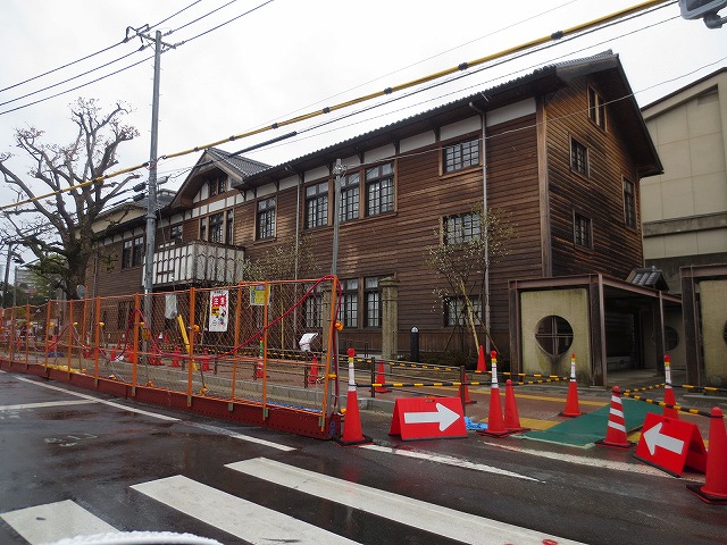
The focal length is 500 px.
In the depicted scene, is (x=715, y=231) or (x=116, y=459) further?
(x=715, y=231)

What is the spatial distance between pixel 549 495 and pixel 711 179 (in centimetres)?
2797

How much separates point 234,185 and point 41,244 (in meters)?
11.1

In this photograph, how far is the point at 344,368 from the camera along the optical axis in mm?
15289

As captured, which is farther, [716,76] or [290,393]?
[716,76]

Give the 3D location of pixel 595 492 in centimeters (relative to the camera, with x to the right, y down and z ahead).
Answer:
(242, 229, 525)

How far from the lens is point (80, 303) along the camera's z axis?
13.9 metres

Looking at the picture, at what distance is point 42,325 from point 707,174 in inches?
1222

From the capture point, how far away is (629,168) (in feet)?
77.8

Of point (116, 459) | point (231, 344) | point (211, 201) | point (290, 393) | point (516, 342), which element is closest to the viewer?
point (116, 459)

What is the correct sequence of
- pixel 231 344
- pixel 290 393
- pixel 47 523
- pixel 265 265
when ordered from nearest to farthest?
pixel 47 523 → pixel 231 344 → pixel 290 393 → pixel 265 265

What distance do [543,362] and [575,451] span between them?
7.01m

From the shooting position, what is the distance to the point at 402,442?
7.56 metres

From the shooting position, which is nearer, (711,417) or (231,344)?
(711,417)

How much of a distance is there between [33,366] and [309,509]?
15245 mm

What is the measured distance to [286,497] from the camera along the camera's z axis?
15.9 feet

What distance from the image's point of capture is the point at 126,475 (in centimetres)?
554

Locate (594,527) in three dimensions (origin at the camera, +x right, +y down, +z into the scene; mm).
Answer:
(1951, 2153, 4258)

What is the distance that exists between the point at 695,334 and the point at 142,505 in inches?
499

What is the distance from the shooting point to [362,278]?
20.5m

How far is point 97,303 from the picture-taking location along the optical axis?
1255cm

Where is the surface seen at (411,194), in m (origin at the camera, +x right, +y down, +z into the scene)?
(1.85, -2.98, 19.30)

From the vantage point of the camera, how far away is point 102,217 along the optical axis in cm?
3834
